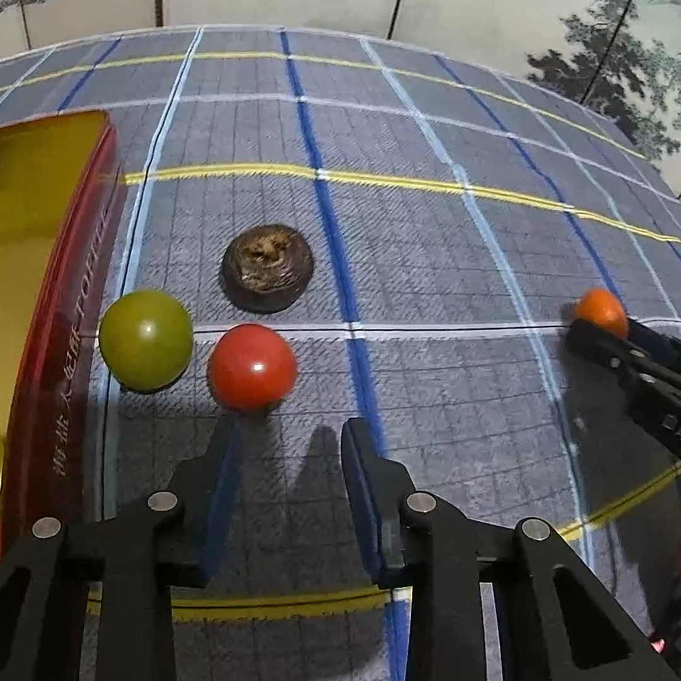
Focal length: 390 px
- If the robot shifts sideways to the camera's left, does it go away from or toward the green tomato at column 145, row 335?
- toward
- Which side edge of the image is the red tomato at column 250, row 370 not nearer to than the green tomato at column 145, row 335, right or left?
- left
